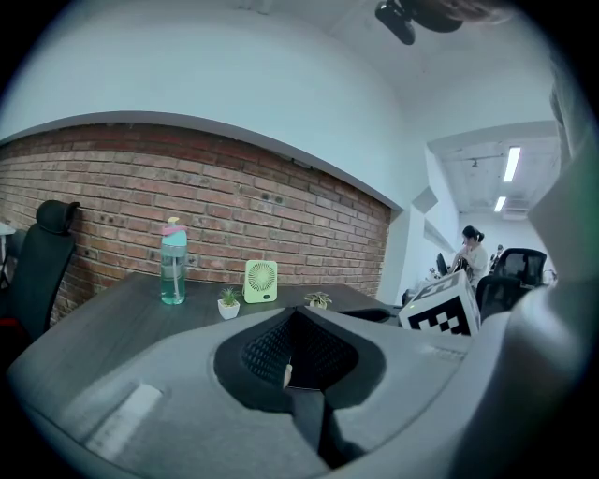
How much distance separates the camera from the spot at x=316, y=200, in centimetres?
From the viewpoint of this photo, the spot at x=316, y=200 is 82 cm away.
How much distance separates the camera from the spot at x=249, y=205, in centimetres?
From the viewpoint of this photo, the spot at x=249, y=205 is 65 cm away.
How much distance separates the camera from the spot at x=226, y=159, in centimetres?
From the viewpoint of this photo, the spot at x=226, y=159 is 58 cm away.
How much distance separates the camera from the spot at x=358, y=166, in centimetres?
From the viewpoint of this photo, the spot at x=358, y=166 is 77 cm away.
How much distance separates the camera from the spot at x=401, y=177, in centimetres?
From the viewpoint of this photo, the spot at x=401, y=177 is 102 cm away.
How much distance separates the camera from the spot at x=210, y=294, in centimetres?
From the viewpoint of this photo, the spot at x=210, y=294 is 49 cm away.
